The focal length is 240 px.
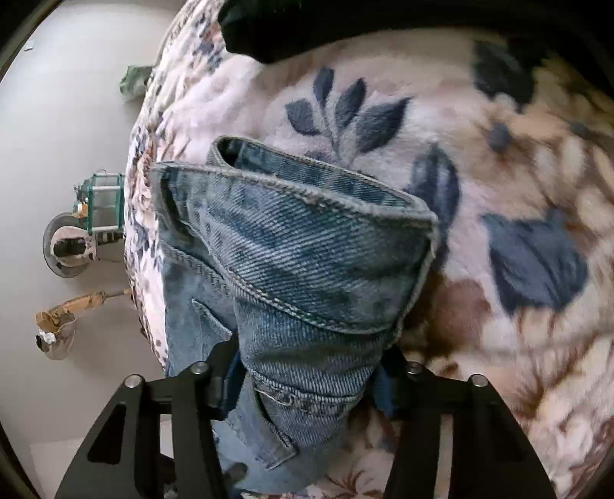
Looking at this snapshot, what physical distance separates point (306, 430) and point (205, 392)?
0.044m

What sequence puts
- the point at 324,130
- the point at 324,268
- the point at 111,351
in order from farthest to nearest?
the point at 111,351 → the point at 324,130 → the point at 324,268

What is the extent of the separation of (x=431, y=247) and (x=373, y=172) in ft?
0.123

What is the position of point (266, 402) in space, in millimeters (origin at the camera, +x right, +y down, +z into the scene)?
(-15, 56, 81)

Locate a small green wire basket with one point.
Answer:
(102, 204)

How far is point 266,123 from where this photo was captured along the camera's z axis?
0.393 feet

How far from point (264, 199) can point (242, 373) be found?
0.233 feet

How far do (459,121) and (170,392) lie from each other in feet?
0.446

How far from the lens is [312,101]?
0.312 feet

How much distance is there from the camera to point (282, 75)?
10.7 centimetres

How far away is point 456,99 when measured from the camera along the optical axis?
0.052 metres

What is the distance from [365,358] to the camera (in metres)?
0.071

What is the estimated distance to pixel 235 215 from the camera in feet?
0.225

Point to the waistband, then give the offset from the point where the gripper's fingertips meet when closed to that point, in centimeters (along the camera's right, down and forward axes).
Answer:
(307, 200), offset (0.0, -5.1, -7.4)

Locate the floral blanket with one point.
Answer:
(518, 192)

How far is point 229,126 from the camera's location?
150 mm

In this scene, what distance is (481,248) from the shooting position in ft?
0.198

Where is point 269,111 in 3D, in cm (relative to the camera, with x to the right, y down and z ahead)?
(-2.1, -8.9, 11.8)

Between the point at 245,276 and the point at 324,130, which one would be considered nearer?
the point at 245,276
